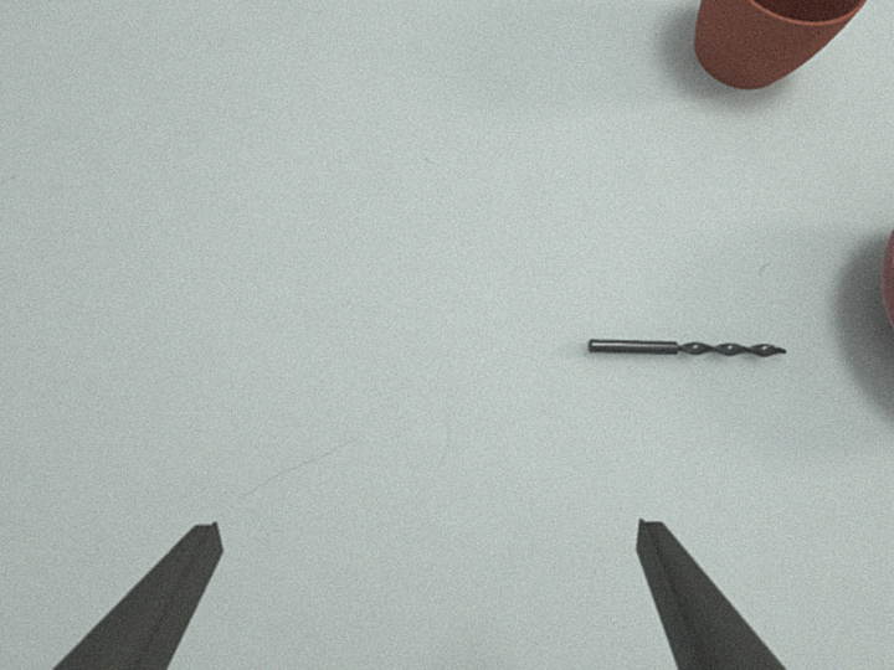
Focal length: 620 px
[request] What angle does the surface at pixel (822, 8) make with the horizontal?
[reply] 81°
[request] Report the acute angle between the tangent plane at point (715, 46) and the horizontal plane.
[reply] 78°
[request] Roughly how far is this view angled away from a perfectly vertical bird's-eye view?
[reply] 18°
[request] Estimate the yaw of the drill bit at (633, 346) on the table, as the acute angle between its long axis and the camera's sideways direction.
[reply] 1°
